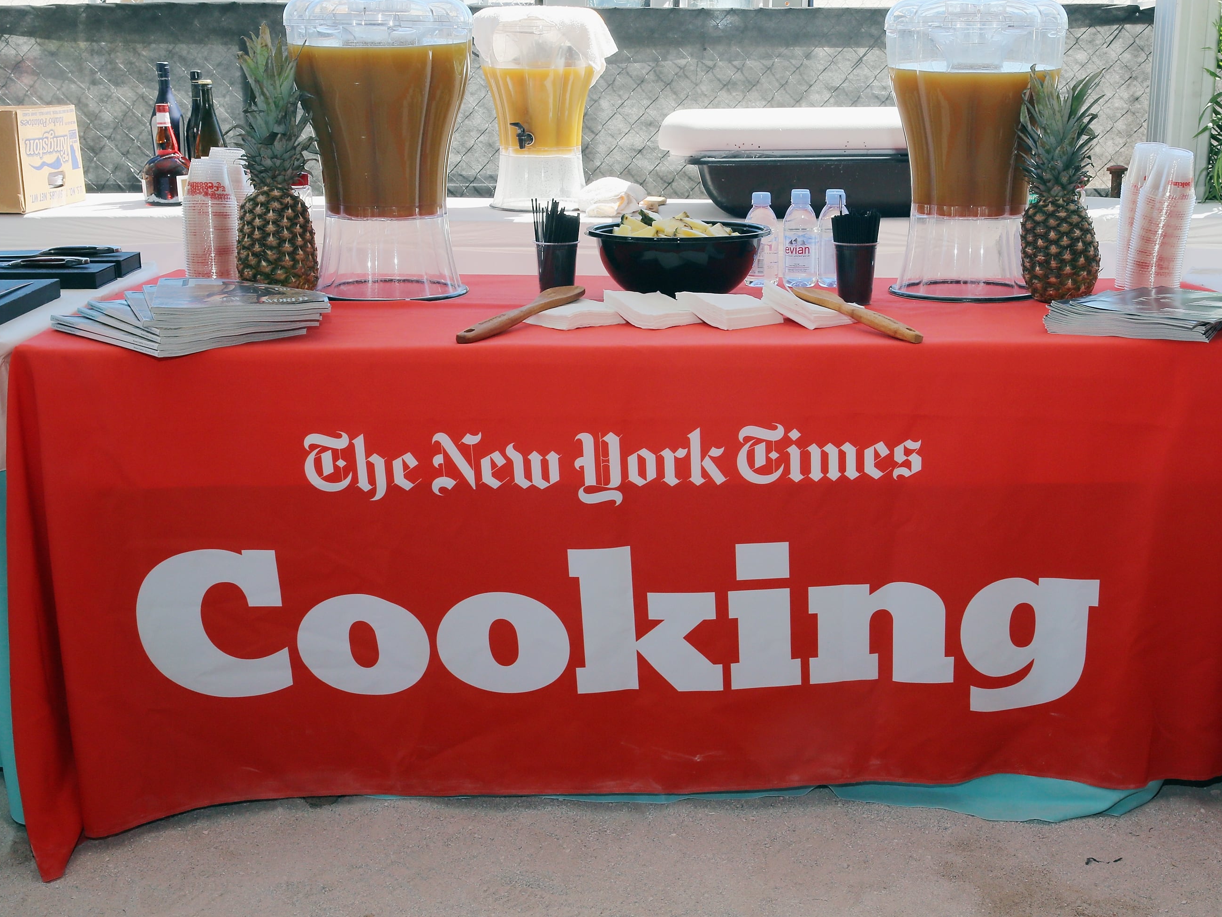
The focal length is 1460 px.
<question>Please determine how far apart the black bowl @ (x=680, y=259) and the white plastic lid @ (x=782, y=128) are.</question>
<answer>0.82 m.</answer>
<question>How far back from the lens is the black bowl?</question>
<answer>2.34 m.</answer>
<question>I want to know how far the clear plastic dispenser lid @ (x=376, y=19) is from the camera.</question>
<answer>2.34 m.</answer>
